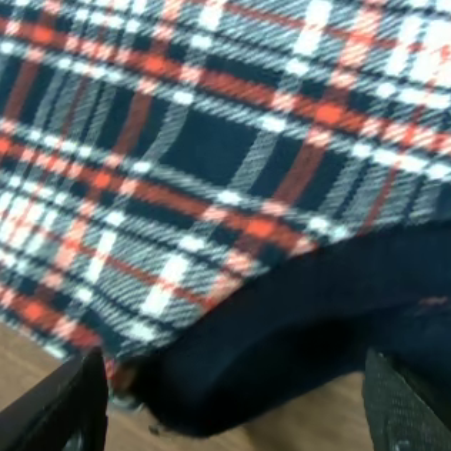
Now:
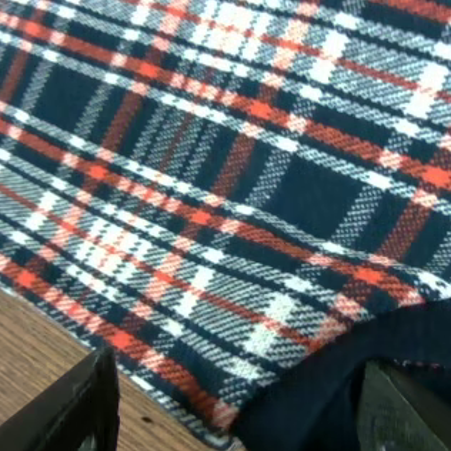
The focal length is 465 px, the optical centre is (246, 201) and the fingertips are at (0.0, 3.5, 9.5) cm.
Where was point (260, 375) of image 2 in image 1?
[156, 337]
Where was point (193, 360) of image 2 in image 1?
[100, 325]
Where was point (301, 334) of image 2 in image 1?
[194, 294]
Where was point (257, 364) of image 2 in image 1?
[153, 326]
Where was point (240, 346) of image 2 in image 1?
[136, 309]
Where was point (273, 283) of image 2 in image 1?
[167, 244]
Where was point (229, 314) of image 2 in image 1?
[127, 277]
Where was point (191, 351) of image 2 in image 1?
[98, 317]
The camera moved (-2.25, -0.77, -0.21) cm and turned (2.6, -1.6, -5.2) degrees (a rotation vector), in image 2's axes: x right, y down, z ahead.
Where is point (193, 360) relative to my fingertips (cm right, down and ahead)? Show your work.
In image 1: (100, 325)
Lens distortion: small
Without the rotation = (100, 325) rotated by (-2.6, 1.6, 5.2) degrees = (101, 333)
Disparity in x = 101 - 193 = -92 px
Pixels from centre = 101 - 246 = -145 px
Depth = (focal length * move right - pixels from centre * move ahead) / disparity = (465 * (-2.25) - (-145) * (-0.21)) / (-92) = (-1046.25 - 30.45) / (-92) = -1076.7 / (-92) = 11.7 cm
Right of the camera = (x - centre x) * depth / focal length = (193 - 246) * 11.7 / 465 = -1.3 cm
Down from the camera = (y - centre y) * depth / focal length = (360 - 201) * 11.7 / 465 = 4.0 cm
From the fingertips = (right, down, depth) - fingertips = (-1.3, 4.0, 11.7) - (0.0, 3.5, 9.5) = (-1.3, 0.5, 2.2) cm
Would closing now pinch that exact spot? no
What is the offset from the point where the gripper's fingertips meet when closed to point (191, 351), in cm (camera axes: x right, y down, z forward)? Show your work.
In image 1: (98, 317)
Lens distortion: small
Without the rotation = (98, 317) rotated by (-2.6, 1.6, 5.2) degrees = (100, 325)
Disparity in x = 100 - 191 = -91 px
Pixels from centre = 100 - 246 = -146 px
Depth = (focal length * move right - pixels from centre * move ahead) / disparity = (465 * (-2.25) - (-146) * (-0.21)) / (-91) = (-1046.25 - 30.66) / (-91) = -1076.91 / (-91) = 11.8 cm
Right of the camera = (x - centre x) * depth / focal length = (191 - 246) * 11.8 / 465 = -1.4 cm
Down from the camera = (y - centre y) * depth / focal length = (351 - 201) * 11.8 / 465 = 3.8 cm
From the fingertips = (right, down, depth) - fingertips = (-1.4, 3.8, 11.8) - (0.0, 3.5, 9.5) = (-1.4, 0.3, 2.3) cm
Would closing now pinch that exact spot? no
